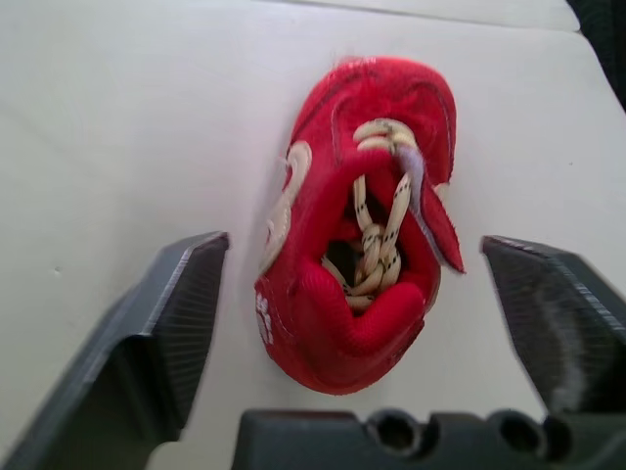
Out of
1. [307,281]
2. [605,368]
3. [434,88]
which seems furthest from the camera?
[434,88]

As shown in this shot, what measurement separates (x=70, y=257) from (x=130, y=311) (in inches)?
3.86

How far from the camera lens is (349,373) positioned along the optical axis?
0.10 meters

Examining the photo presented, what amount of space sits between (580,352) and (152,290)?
7.6cm

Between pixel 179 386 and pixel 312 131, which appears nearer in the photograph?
pixel 179 386

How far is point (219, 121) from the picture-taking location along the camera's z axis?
6.88 inches

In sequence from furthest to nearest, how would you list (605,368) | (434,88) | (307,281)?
(434,88) → (307,281) → (605,368)

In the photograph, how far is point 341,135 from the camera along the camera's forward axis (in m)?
0.12

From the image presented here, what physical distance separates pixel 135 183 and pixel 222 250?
77 mm

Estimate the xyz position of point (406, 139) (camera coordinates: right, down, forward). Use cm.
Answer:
(3.0, -3.1, 12.3)

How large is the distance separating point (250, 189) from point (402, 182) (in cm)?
6.9

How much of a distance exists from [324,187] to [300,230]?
0.01m

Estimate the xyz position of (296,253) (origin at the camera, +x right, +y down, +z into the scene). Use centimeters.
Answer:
(-0.5, 0.5, 11.0)

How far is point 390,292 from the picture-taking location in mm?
108

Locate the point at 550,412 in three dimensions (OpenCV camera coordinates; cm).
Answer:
(4.5, 3.4, 7.2)

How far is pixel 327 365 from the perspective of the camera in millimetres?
103

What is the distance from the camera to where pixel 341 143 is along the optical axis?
0.386ft

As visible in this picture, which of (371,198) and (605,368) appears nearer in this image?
(605,368)

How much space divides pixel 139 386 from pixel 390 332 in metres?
0.06

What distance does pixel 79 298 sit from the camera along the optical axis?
0.13 metres

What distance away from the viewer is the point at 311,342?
103 millimetres

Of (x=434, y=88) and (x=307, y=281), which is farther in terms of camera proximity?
(x=434, y=88)

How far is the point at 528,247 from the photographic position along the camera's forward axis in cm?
8.3
